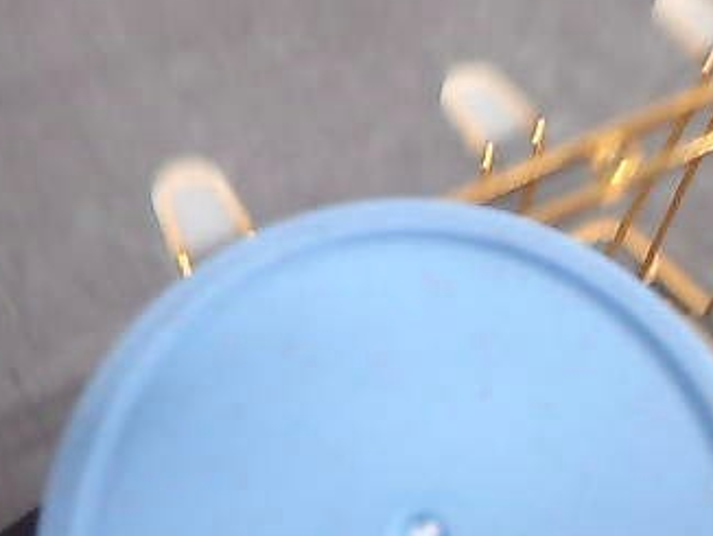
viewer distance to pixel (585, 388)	3.3 inches
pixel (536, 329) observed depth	3.3 inches
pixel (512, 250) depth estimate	3.4 inches
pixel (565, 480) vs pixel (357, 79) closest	pixel (565, 480)
